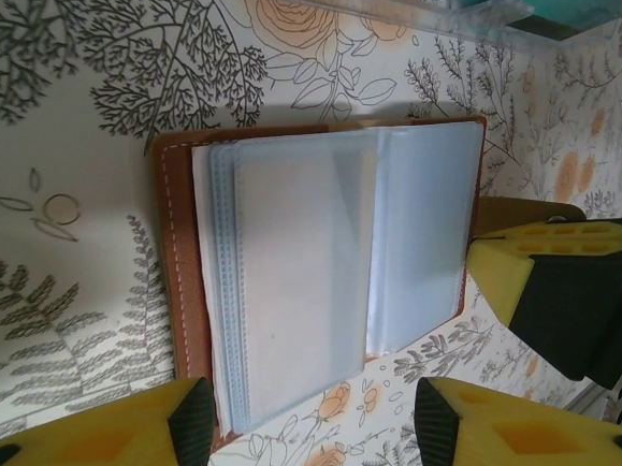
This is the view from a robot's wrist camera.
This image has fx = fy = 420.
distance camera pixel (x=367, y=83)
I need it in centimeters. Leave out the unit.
15.0
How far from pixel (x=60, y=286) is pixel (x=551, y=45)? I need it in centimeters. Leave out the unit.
26.4
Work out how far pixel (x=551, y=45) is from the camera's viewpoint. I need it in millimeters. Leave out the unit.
235
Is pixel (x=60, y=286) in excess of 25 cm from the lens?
no
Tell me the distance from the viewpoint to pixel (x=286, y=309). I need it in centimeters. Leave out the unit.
13.6
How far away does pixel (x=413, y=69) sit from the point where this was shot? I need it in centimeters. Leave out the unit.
16.4
